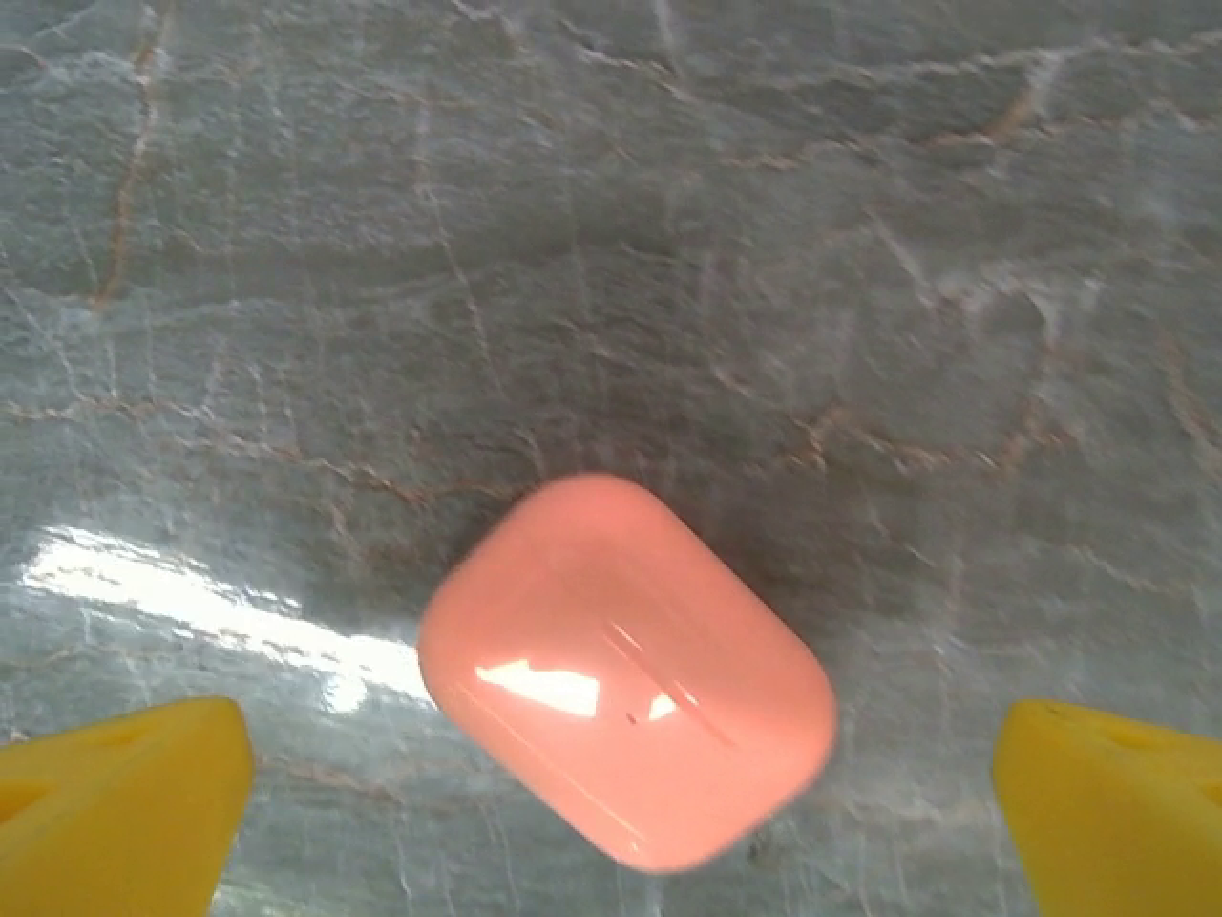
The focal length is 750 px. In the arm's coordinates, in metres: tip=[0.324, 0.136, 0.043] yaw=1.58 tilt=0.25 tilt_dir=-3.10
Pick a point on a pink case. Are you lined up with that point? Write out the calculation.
Pink case: at (627, 669)
Where the gripper would land: (622, 698)
Offset right in the picture ≈ 0.001 m
Offset up in the picture ≈ 0.004 m
Picture right, in the arm's axes = (cos(yaw), sin(yaw)) = (cos(1.58), sin(1.58)) = (-0.009, 1.000)
Picture up, in the arm's axes = (-sin(yaw), cos(yaw)) = (-1.000, -0.009)
Move = offset right × picture right + offset up × picture up = 0.001 × (-0.009, 1.000) + 0.004 × (-1.000, -0.009) = (-0.004, 0.001) m
Target = tip + move = (0.324, 0.136) + (-0.004, 0.001) = (0.320, 0.137) m
Distance to move = √((-0.004)² + 0.001²) = 0.004 m
Lined up (within 0.02 m)? 0.004 < 0.02, so yes
